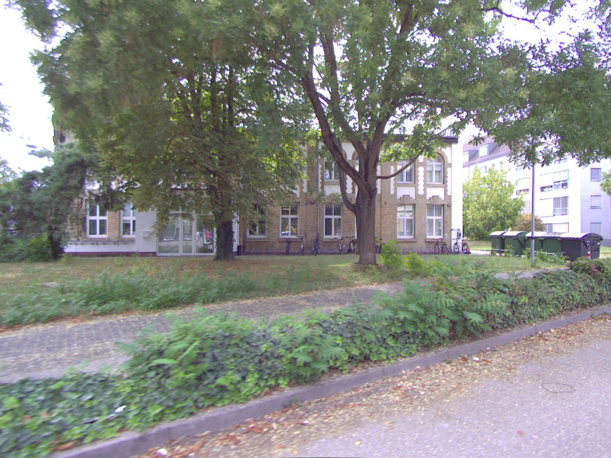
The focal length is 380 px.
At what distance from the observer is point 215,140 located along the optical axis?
41.7ft

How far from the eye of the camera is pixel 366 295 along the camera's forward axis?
7079mm

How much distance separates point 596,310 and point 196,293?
7.23 metres

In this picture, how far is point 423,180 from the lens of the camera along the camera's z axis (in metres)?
25.5

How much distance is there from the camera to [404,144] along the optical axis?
26.9ft

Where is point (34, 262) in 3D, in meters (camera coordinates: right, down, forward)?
(-10.40, 1.26, 15.03)

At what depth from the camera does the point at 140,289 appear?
22.5ft

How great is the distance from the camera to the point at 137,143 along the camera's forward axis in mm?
8963

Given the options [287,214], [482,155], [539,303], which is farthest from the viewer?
[482,155]

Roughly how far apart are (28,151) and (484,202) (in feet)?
127

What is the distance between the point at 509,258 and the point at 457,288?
1267 cm

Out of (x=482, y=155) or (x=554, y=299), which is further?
(x=482, y=155)

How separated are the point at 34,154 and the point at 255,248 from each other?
39.4 ft

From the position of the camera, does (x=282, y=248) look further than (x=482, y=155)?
No

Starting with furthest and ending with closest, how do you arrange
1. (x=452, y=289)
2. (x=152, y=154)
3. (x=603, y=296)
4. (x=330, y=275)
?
(x=152, y=154)
(x=330, y=275)
(x=603, y=296)
(x=452, y=289)

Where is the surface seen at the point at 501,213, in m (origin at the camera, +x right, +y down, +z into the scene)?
(20.78, -1.62, 38.88)

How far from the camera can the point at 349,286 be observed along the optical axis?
8.24 meters

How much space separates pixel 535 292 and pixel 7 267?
15.7 m

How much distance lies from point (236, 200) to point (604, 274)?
933 centimetres

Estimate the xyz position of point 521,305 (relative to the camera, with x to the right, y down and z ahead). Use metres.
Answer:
(3.16, 1.08, 5.35)

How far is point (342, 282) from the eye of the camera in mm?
8942

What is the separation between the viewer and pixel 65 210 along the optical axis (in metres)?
16.1
